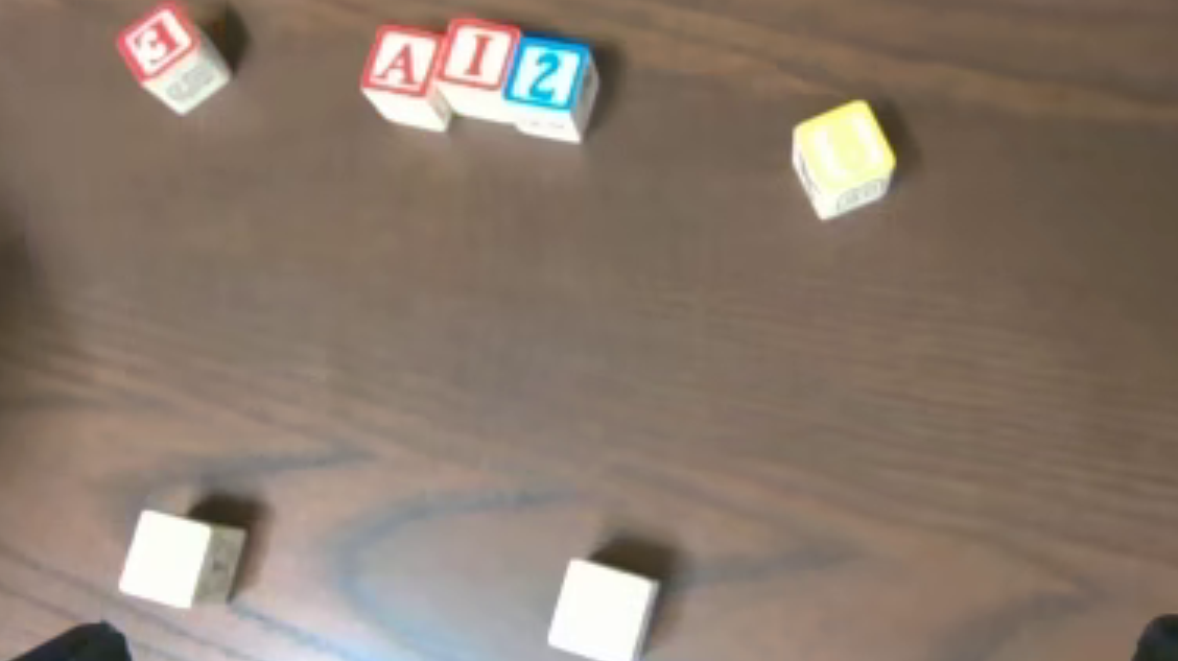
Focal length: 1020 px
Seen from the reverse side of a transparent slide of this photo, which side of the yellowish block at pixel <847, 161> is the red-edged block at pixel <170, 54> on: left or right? right
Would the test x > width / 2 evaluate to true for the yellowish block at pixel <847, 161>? yes
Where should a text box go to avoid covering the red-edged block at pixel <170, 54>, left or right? right
